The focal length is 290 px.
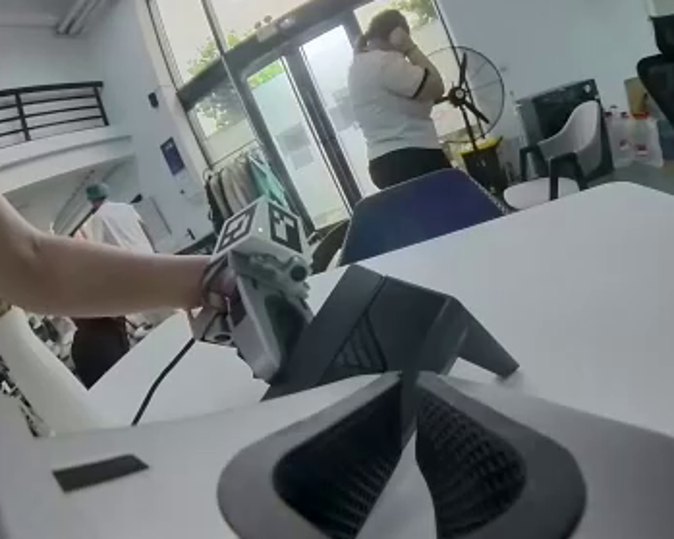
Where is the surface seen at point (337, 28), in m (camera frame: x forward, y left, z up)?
(2.777, 0.144, 2.751)

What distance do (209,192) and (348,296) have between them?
148.87 inches

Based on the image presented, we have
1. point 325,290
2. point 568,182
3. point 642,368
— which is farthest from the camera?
point 568,182

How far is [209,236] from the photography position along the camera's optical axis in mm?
3925

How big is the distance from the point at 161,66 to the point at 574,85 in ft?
16.209

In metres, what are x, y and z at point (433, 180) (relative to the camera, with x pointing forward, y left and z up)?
(0.631, -0.219, 0.207)

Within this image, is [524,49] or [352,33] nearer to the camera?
[524,49]

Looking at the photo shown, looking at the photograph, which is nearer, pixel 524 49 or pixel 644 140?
pixel 644 140

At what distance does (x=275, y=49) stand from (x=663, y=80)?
3.758 m

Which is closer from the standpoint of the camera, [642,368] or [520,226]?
[642,368]

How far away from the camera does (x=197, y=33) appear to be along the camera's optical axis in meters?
3.233

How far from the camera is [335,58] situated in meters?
2.947

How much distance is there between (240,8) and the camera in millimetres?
2930

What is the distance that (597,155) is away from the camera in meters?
0.845

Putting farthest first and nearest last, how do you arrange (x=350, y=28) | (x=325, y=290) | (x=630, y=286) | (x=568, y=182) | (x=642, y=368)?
(x=350, y=28), (x=568, y=182), (x=325, y=290), (x=630, y=286), (x=642, y=368)

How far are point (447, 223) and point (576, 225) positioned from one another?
1.007ft

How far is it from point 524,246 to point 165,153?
4601 millimetres

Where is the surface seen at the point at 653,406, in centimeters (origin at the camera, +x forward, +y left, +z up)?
(10.4, -17.9, -9.2)

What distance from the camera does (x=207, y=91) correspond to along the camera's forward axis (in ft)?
11.502

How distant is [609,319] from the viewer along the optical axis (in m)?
0.171

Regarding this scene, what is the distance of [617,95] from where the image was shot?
1833 millimetres

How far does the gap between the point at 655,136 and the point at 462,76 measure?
6.110ft

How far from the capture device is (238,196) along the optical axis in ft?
11.183
